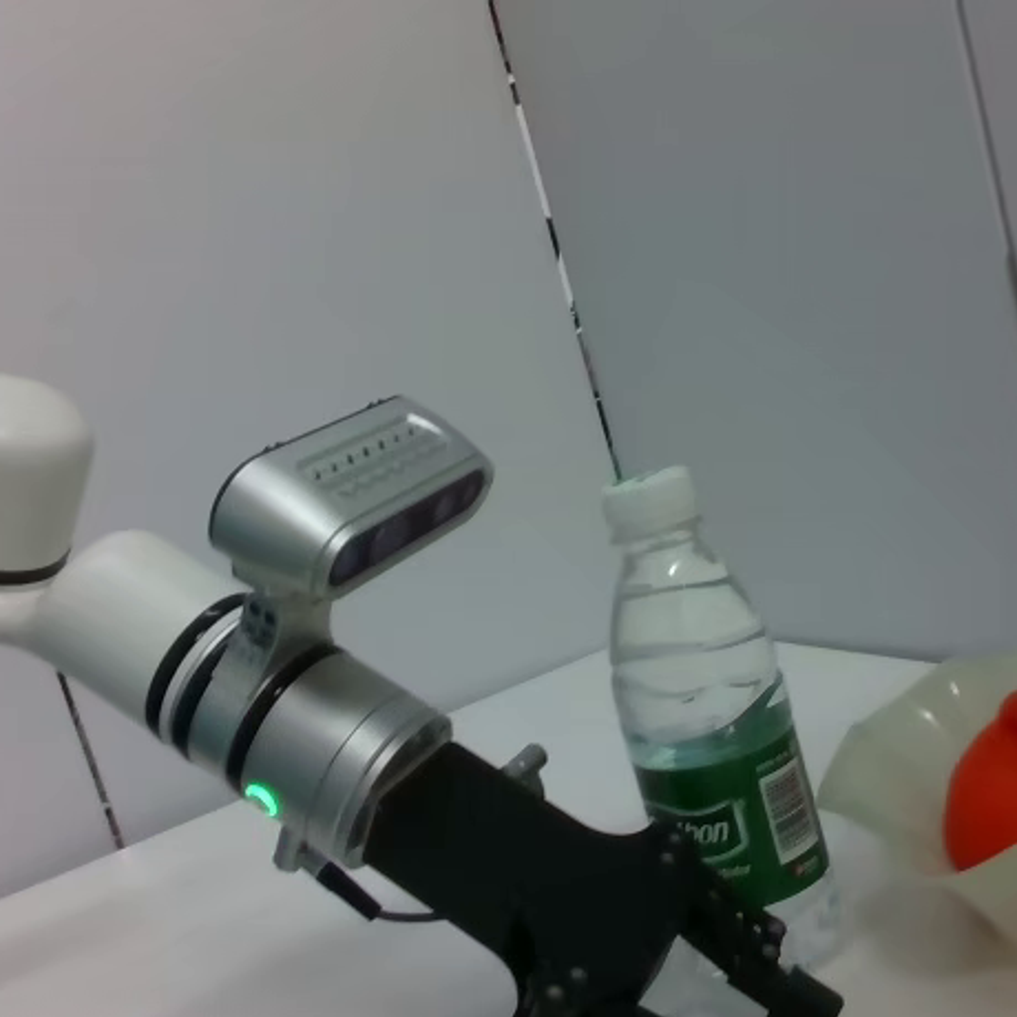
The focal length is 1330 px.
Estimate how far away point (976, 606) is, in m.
0.716
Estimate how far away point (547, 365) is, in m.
0.967
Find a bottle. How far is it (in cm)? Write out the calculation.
Location: (699, 690)
Edge pixels: (628, 745), (789, 705)
Span in pixels = √((789 - 628)² + (745 - 705)²) = 166 px
Actual span ≈ 5.7 cm
Depth = focal length · actual span / span in pixels = 1330 · 5.7 / 166 = 45.7 cm
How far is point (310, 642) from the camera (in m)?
0.439
